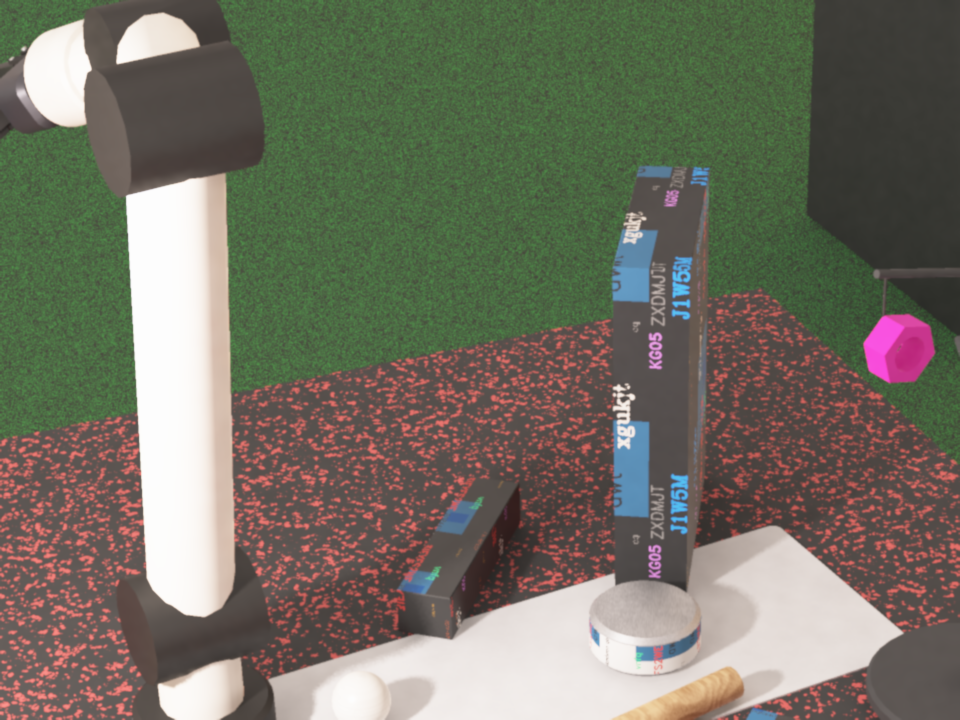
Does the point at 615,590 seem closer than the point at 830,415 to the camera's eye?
Yes

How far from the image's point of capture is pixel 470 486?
1856mm

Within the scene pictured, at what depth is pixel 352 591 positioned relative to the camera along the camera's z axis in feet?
5.895

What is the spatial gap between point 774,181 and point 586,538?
223.3 cm

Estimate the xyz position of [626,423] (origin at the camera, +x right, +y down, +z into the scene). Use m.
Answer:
(0.112, 0.048, 1.703)

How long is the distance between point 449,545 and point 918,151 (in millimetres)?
1867

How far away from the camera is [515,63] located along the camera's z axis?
14.991ft

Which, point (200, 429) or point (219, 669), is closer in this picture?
point (200, 429)

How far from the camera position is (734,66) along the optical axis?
451.1 cm

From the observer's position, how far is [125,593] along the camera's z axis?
1565 millimetres

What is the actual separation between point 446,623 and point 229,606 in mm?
227

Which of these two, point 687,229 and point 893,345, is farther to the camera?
point 687,229

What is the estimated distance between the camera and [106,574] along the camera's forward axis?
6.008 feet

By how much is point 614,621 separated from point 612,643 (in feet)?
0.063

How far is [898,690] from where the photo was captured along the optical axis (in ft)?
5.348

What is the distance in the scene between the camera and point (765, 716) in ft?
4.908

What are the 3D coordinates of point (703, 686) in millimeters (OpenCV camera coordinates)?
(162, 237, 1624)
